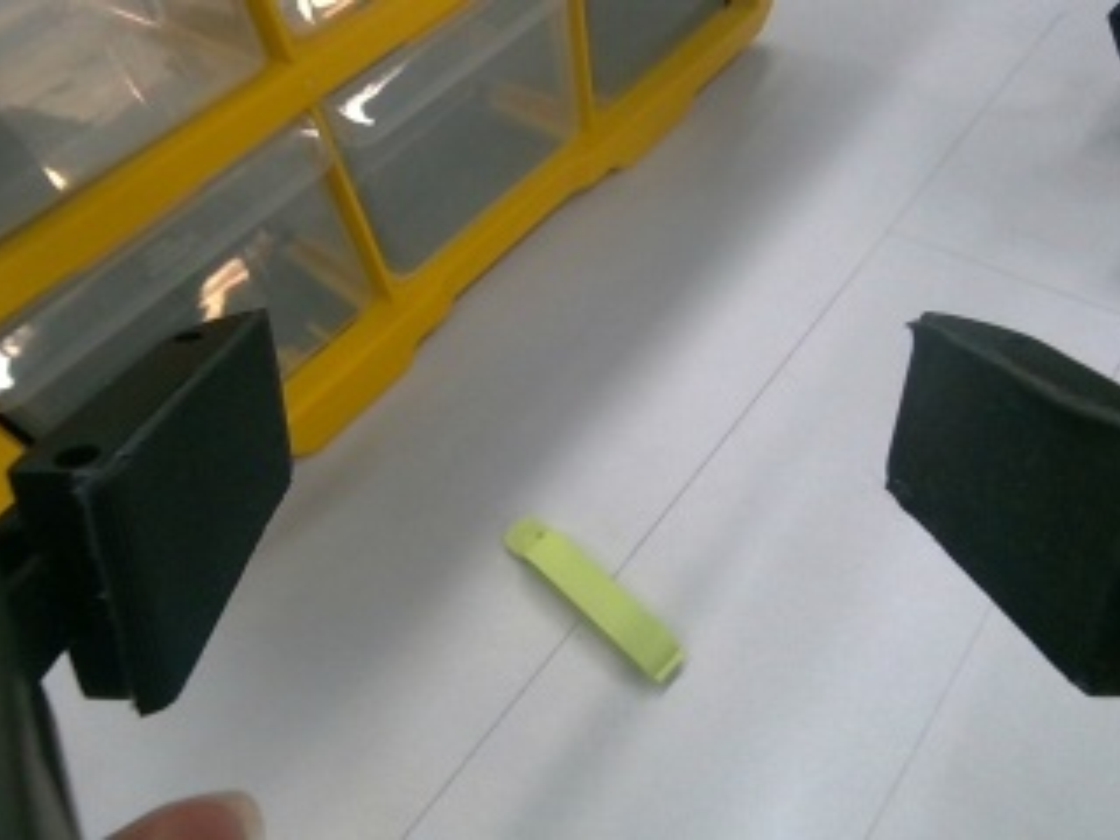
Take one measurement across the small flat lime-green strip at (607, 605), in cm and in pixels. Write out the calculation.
Actual span ≈ 6.8 cm
Edges: (519, 523), (678, 672)
Span in the image = √((678 - 519)² + (672 - 523)²) = 218 px
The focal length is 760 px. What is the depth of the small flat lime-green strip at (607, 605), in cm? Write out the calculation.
Depth = focal length × actual span / span in the image = 760 × 6.8 / 218 = 23.7 cm
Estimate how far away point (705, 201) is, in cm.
33.2
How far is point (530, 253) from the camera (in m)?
0.33
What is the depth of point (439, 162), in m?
0.27
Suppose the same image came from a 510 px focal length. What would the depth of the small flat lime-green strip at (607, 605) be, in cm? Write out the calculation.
Depth = focal length × actual span / span in the image = 510 × 6.8 / 218 = 15.9 cm
